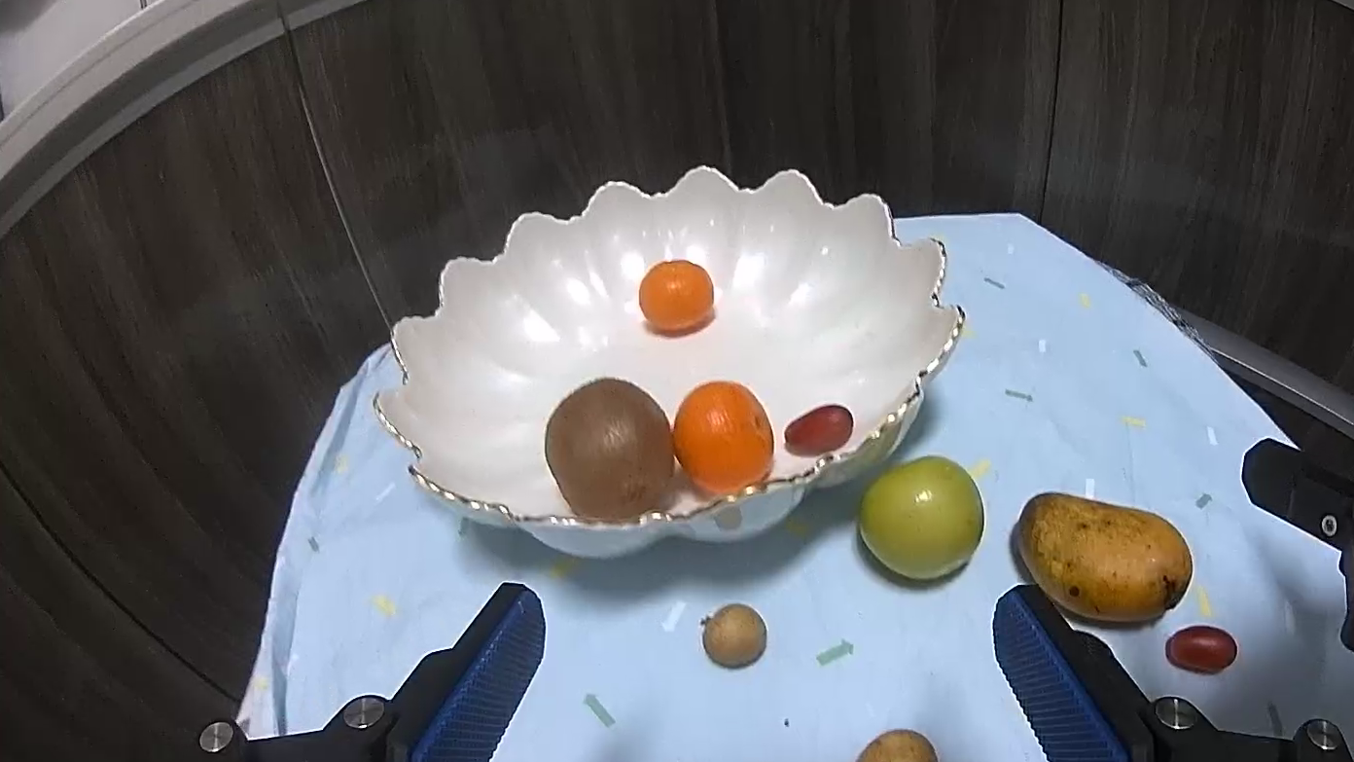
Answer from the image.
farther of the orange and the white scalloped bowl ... the white scalloped bowl
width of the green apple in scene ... 47 mm
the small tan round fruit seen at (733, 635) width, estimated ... 23 mm
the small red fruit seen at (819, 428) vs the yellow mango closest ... the yellow mango
